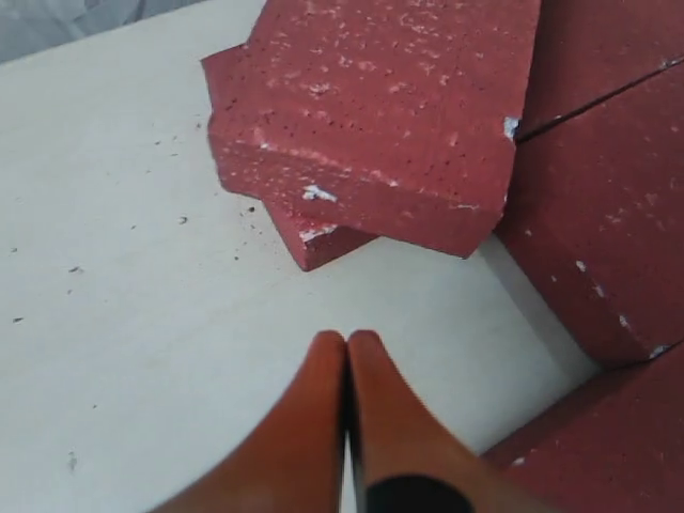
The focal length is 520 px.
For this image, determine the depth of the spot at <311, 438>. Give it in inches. About 3 in
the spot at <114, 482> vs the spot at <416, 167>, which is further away The spot at <114, 482>
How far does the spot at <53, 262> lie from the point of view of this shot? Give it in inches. About 11 in
